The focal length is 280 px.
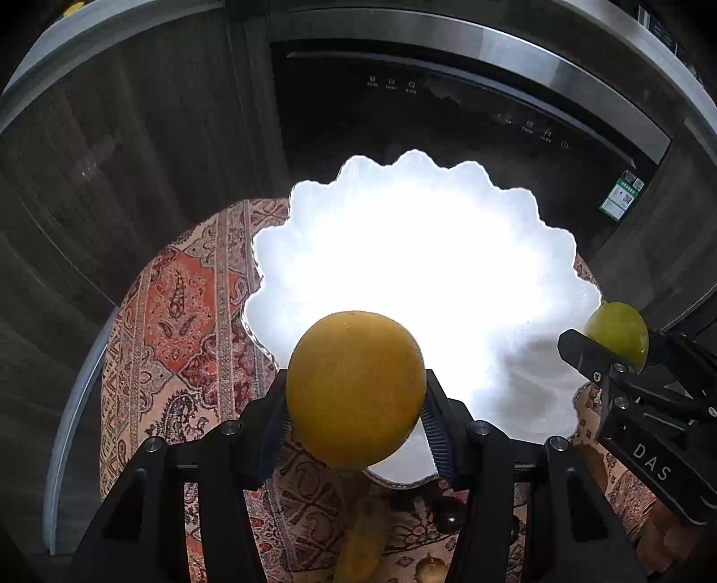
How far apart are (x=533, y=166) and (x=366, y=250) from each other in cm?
28.3

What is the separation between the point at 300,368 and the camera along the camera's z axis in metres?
0.088

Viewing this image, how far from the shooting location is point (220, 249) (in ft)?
0.901

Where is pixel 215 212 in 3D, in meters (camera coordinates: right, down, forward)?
(-0.251, -0.166, 0.431)

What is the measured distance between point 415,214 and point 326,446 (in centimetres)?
23.4

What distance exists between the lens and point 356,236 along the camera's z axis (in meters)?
0.248

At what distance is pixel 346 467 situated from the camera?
8.6 cm

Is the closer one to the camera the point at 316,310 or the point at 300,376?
the point at 300,376

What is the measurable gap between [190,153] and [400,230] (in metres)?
0.336

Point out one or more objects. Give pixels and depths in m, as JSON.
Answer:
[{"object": "long yellowish fruit", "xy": [363, 534], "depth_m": 0.136}, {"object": "white scalloped plate", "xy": [403, 251], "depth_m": 0.259}, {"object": "yellow-orange citrus fruit", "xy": [355, 389], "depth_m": 0.081}, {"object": "small round counter", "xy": [179, 323], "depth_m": 0.231}]

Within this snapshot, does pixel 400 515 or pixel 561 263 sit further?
pixel 561 263

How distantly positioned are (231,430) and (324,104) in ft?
1.481

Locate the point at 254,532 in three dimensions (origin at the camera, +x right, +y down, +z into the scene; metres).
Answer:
(-0.076, 0.173, 0.145)

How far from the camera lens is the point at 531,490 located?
0.055 m

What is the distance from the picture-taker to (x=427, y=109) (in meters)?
0.299

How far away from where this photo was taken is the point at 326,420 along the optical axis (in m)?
0.080

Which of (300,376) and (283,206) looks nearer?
(300,376)

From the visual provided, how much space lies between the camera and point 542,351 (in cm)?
19.7
